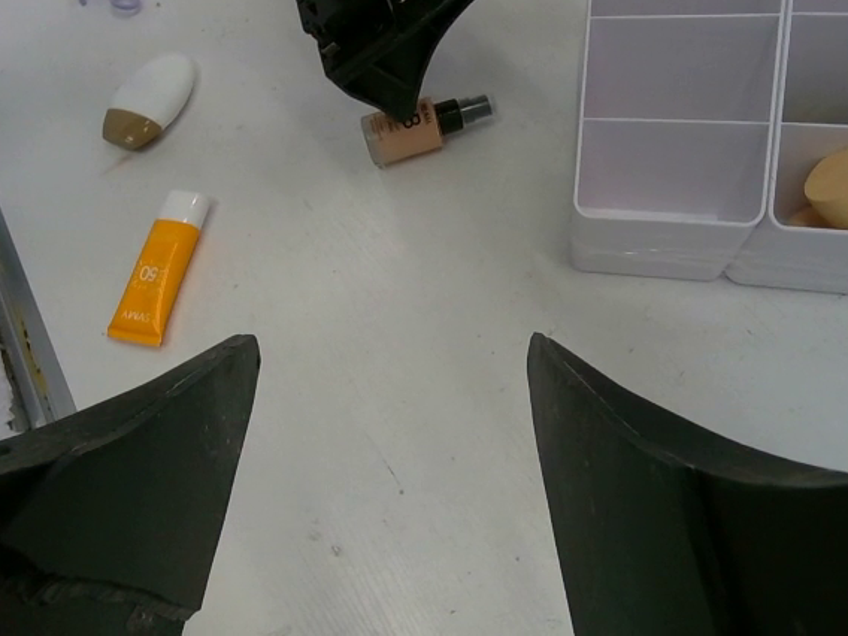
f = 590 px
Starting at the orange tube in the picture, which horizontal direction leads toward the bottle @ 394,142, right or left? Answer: right
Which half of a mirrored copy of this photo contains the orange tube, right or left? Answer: right
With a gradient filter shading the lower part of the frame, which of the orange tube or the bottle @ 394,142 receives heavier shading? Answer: the orange tube
